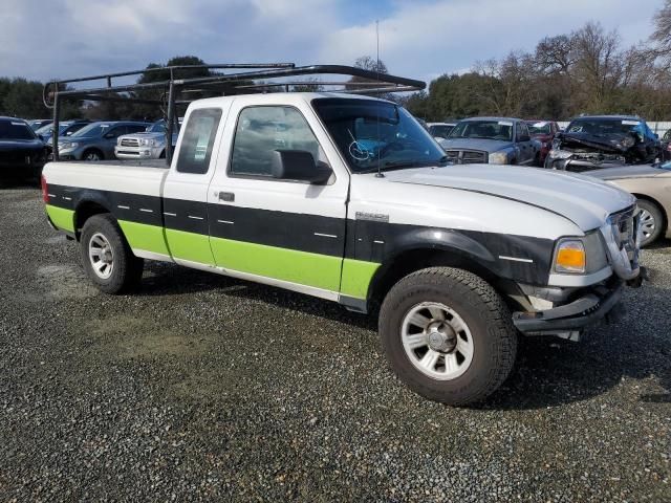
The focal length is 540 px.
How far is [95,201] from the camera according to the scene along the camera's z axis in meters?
5.42

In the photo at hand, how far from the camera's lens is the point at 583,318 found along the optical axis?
302 centimetres

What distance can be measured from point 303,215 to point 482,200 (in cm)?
129

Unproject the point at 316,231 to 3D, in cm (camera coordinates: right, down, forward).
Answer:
(-14, -14, 384)

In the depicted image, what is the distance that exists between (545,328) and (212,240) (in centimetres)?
269

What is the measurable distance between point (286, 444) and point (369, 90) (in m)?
3.38

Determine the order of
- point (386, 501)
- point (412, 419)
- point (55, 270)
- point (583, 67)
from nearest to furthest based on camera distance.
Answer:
point (386, 501)
point (412, 419)
point (55, 270)
point (583, 67)

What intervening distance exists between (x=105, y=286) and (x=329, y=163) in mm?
3112

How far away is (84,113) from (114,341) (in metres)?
52.4

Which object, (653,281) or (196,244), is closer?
(196,244)

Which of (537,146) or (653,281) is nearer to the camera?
(653,281)

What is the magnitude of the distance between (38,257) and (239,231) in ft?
14.5

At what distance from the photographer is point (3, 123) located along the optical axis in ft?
48.0

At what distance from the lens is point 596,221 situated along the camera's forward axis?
3.15 meters

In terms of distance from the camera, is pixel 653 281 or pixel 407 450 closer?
pixel 407 450

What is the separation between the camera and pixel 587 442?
3031 mm

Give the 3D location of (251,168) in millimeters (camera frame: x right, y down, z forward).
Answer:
(-663, -654, 4258)

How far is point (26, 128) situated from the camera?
1513 cm

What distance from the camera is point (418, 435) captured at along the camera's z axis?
10.2 feet

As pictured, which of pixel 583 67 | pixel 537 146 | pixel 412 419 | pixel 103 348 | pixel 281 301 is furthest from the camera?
pixel 583 67

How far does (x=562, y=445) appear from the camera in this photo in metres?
3.01

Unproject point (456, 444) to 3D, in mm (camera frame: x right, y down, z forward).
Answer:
(677, 1081, 3031)

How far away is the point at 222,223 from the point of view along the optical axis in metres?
4.37
